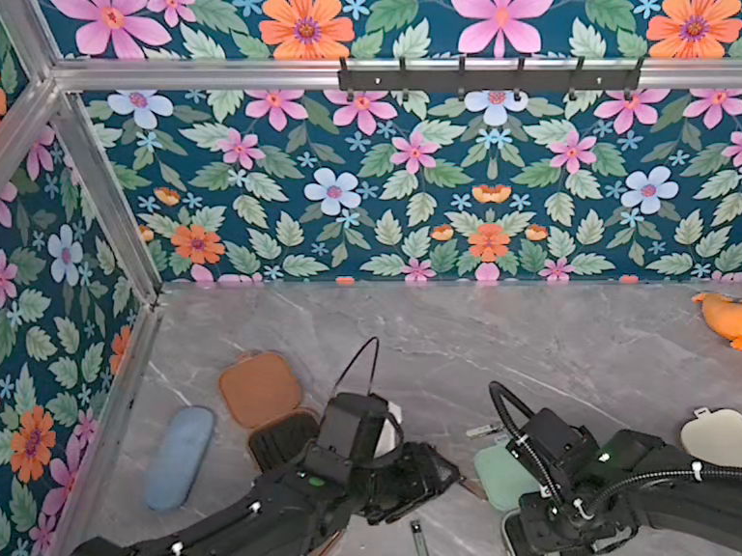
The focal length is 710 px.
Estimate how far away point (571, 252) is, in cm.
121.7
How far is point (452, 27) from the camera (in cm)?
91.4
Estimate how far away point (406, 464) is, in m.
0.806
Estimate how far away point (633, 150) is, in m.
1.068
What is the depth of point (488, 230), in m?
1.174
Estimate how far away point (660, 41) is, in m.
0.932
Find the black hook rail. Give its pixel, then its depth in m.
(461, 79), 0.940 m
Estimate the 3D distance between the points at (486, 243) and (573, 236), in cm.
14.7
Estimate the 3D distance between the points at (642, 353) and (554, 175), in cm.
31.9
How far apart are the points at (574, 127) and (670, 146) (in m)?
0.155
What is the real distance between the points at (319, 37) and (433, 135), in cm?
21.2
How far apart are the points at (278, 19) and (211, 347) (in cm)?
51.3
